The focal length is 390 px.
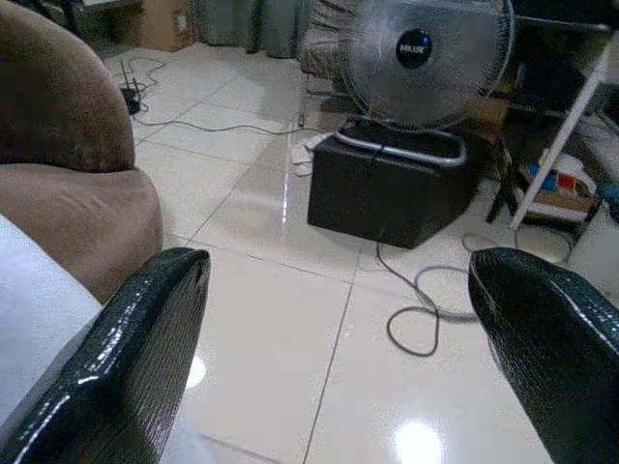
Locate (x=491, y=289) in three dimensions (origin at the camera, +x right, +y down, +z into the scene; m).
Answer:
(0.043, 0.014, 0.092)

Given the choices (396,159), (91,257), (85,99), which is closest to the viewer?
(91,257)

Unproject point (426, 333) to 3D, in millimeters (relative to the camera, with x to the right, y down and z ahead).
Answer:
(314, 279, 1045)

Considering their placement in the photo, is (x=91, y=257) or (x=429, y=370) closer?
(x=91, y=257)

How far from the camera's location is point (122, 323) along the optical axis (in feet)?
0.21

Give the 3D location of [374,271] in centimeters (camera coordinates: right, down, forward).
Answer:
(20.6, 13.0, 121.4)

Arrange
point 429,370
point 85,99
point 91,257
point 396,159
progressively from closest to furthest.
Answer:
point 91,257 → point 85,99 → point 429,370 → point 396,159

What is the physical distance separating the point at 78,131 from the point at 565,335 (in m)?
0.97

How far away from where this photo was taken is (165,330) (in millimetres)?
72

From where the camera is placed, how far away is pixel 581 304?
0.07 m

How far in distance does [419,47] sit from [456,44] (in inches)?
3.56

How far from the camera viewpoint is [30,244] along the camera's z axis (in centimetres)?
23.5

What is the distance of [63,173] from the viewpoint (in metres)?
0.89

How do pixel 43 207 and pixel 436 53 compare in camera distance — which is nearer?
pixel 43 207

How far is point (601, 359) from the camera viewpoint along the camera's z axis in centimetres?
6.3

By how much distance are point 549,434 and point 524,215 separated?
4.978 ft

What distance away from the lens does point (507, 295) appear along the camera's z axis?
0.280ft

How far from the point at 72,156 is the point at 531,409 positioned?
3.301 ft

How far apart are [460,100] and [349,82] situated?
0.32 m

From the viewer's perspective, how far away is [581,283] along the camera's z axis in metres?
0.07

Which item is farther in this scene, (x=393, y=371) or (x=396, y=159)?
(x=396, y=159)

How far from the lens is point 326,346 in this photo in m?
0.99

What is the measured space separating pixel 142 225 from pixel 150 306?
81.6cm
